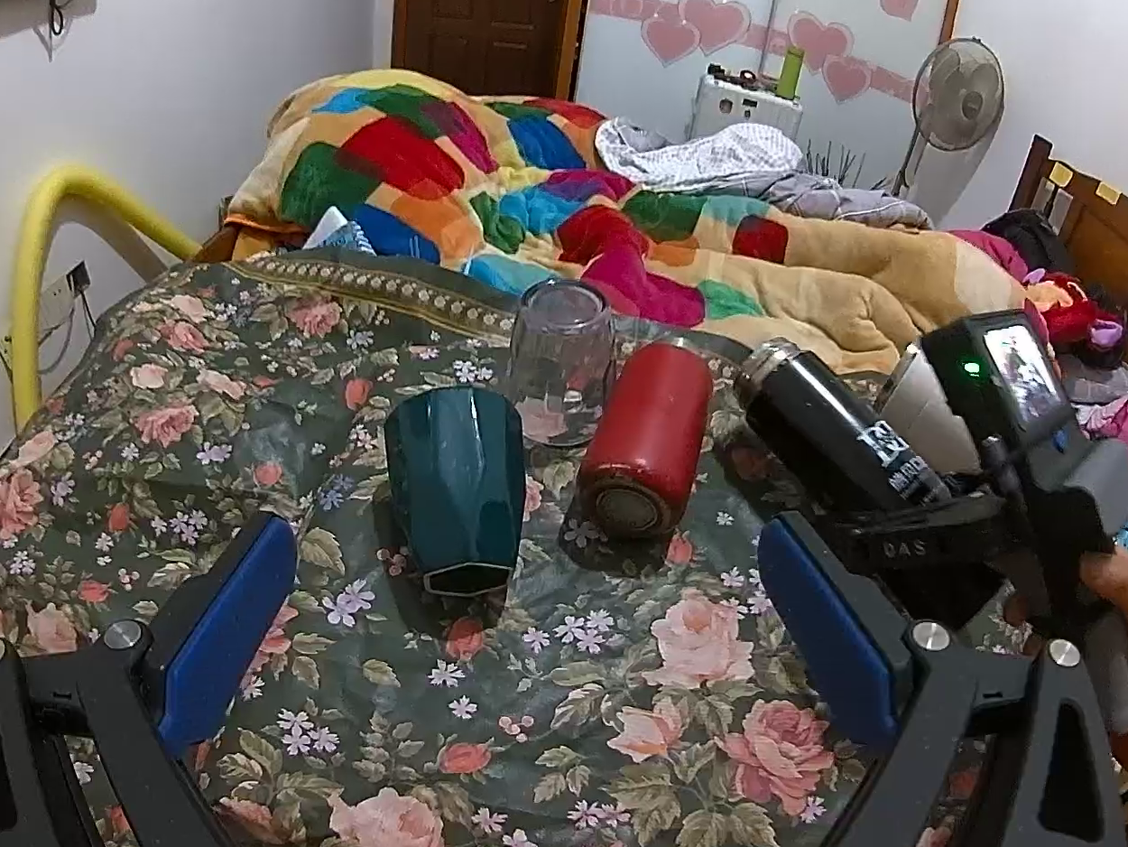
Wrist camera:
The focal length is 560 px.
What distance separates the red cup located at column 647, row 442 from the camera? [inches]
10.7 inches
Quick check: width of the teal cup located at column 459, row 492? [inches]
2.6 inches
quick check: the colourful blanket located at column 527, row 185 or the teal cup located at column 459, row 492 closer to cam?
the teal cup
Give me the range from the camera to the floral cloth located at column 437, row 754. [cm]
19.2 centimeters
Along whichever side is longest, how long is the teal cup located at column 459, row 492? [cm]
10.3 centimeters
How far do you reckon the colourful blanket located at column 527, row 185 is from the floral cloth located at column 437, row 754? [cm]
82.3 centimeters
